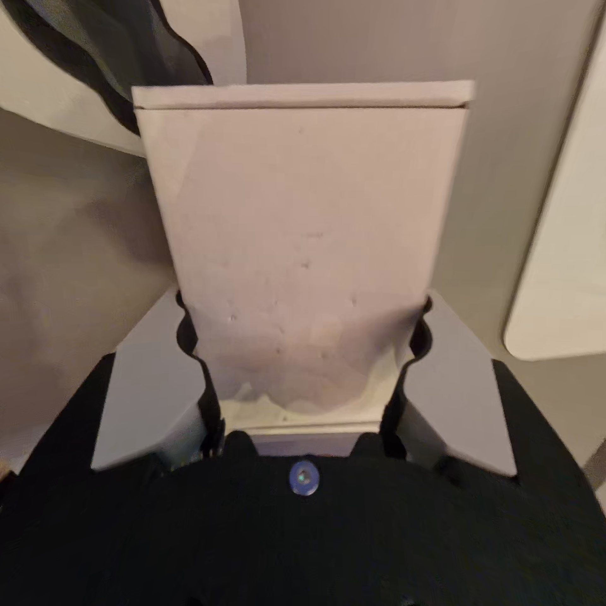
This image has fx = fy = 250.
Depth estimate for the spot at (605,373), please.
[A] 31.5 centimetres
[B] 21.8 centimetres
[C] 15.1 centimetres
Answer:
[B] 21.8 centimetres
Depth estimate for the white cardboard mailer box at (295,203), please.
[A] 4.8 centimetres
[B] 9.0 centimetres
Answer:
[B] 9.0 centimetres
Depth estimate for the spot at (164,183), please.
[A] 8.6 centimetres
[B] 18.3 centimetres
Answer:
[A] 8.6 centimetres
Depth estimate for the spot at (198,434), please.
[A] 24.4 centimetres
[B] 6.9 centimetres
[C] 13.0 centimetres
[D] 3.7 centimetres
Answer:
[B] 6.9 centimetres
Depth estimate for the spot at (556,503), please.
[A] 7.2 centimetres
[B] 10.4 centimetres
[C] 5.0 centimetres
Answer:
[C] 5.0 centimetres
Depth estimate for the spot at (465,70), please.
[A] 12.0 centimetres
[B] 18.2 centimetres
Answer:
[A] 12.0 centimetres
